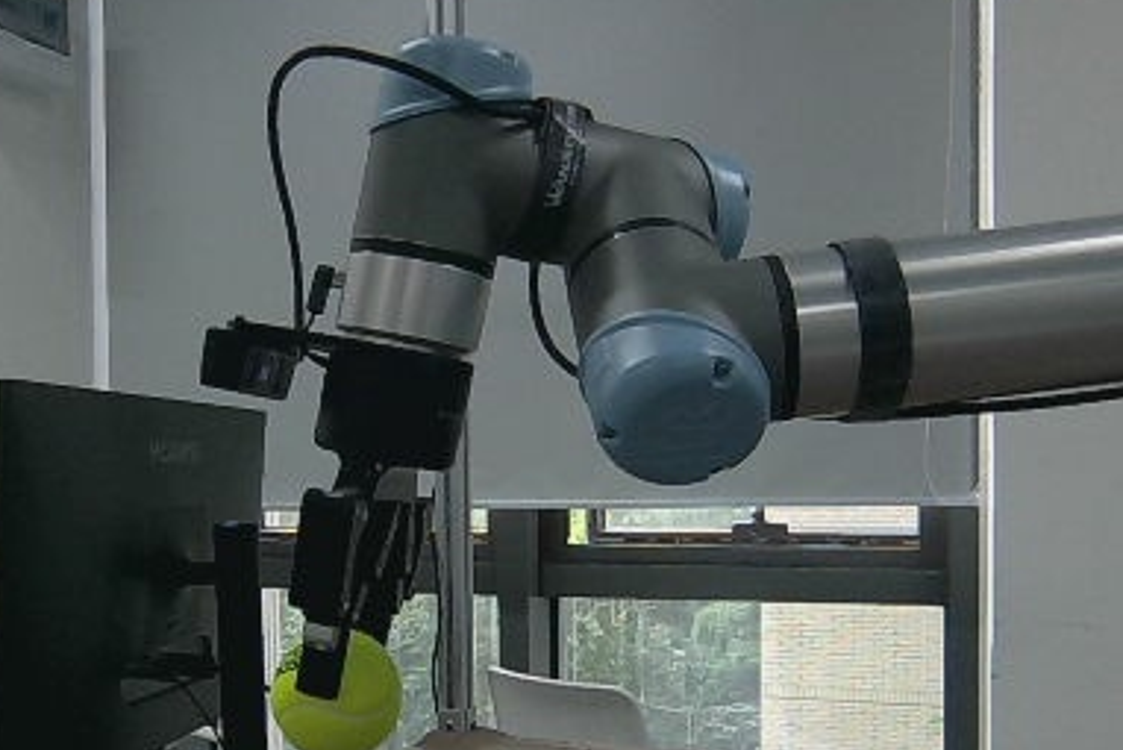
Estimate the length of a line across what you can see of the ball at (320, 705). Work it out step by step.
Actual size ≈ 6.3 cm
Edges: (278, 718), (399, 682)
Size in pixels = √((399 - 278)² + (718 - 682)²) = 126 px
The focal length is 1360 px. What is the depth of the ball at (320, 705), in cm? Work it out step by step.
Distance = focal length × actual size / size in pixels = 1360 × 6.3 / 126 = 68.0 cm
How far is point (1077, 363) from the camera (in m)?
0.565
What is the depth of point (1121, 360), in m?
0.563
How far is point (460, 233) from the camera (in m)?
0.639
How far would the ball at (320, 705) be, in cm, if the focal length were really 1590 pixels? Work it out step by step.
Distance = focal length × actual size / size in pixels = 1590 × 6.3 / 126 = 79.5 cm
